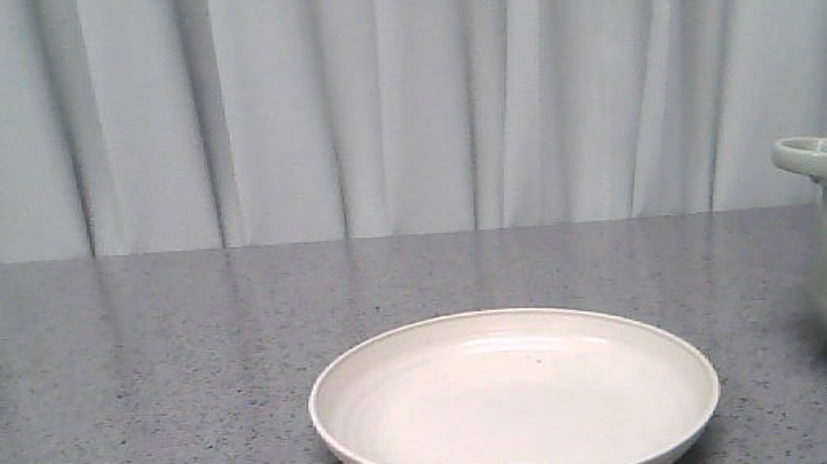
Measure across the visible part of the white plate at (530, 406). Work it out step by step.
Real span ≈ 18.5 cm
Edges: (309, 404), (715, 408)
Span in the image = √((715 − 309)² + (408 − 404)²) = 406 px
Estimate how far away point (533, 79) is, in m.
0.75
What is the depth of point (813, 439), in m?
0.38
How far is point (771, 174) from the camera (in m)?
0.81
